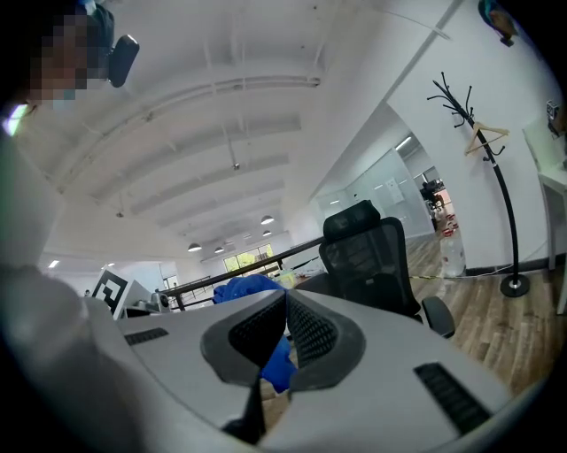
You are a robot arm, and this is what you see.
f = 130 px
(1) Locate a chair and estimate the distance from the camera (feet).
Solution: (x=367, y=257), 2.3 ft
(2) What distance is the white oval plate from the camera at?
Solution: I can't see the white oval plate here.
